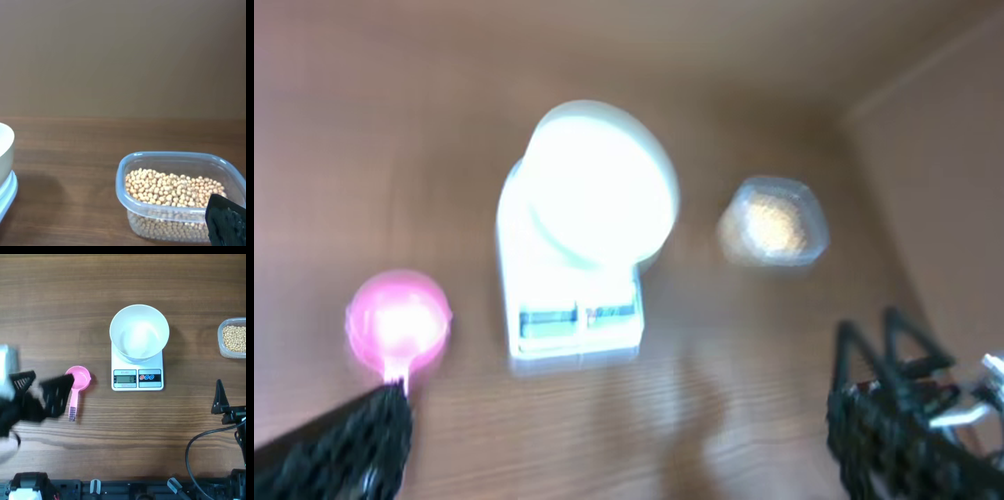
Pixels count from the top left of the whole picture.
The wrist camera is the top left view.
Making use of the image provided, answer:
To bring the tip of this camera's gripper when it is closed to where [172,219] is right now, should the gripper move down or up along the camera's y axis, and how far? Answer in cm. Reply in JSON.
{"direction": "down", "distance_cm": 6.8}

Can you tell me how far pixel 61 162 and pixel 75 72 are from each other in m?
0.260

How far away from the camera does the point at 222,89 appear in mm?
608

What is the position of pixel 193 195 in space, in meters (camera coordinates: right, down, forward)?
(0.091, 0.094, 0.300)

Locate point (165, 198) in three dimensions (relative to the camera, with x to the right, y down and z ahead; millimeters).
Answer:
(52, 94, 281)

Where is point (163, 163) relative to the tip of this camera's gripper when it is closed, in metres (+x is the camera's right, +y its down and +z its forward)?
(0.070, 0.027, 0.248)

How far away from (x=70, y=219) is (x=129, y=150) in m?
0.209

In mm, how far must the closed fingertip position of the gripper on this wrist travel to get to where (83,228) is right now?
237

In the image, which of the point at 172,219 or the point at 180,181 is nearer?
the point at 172,219

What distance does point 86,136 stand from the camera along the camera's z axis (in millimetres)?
535

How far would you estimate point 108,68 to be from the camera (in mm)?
579

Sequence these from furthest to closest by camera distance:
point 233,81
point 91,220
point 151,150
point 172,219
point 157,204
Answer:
point 233,81, point 151,150, point 91,220, point 157,204, point 172,219

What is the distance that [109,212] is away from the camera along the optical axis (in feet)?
1.075

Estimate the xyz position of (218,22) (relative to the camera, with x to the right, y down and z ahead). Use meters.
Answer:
(0.220, -0.235, 0.537)

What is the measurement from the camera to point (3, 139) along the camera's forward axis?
13.21 inches

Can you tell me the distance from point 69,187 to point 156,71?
369mm

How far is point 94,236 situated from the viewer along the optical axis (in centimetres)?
29.0

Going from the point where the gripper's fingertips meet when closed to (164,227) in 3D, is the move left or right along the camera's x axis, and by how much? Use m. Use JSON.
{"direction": "right", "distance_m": 0.058}

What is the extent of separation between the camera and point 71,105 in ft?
2.048

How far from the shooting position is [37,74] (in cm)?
58.4

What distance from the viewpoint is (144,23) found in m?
0.534

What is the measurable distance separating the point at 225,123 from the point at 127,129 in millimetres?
270

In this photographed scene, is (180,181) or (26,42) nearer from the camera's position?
(180,181)

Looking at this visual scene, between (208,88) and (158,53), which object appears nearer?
(158,53)

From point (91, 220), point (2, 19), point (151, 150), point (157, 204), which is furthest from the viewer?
point (2, 19)

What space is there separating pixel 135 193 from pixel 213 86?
1.404 ft

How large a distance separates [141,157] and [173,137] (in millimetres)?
223
